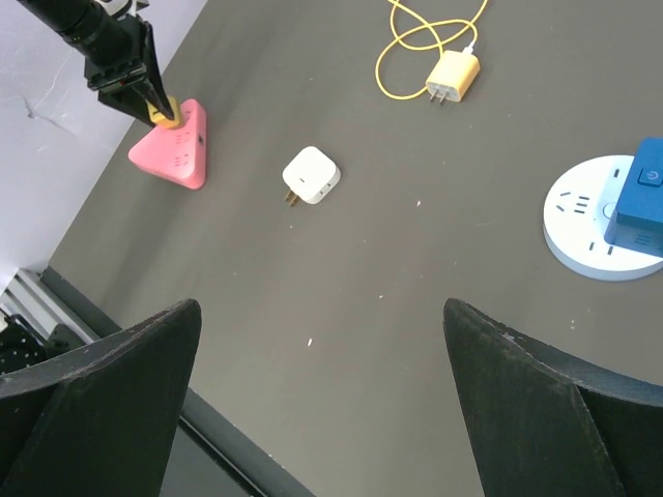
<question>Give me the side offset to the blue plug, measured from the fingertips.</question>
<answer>Right by 208 mm.</answer>
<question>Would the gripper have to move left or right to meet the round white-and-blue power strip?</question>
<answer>Right.</answer>
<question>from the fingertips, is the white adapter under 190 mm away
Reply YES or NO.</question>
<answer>NO.</answer>
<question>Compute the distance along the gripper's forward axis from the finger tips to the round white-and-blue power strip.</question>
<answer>136 mm.</answer>
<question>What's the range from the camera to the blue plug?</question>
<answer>260 mm.</answer>
